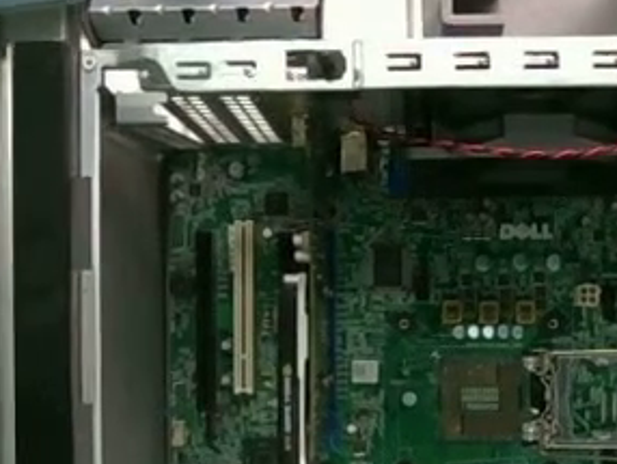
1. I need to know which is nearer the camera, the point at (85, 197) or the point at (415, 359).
The point at (85, 197).
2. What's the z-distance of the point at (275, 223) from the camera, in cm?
43.9 cm.
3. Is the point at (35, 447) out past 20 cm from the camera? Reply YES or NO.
YES.
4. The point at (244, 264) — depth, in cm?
42.8 cm.
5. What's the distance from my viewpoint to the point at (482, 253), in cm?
42.5 cm.
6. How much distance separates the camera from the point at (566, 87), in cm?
27.5 cm.
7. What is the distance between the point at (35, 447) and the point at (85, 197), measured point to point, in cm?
8.4 cm.
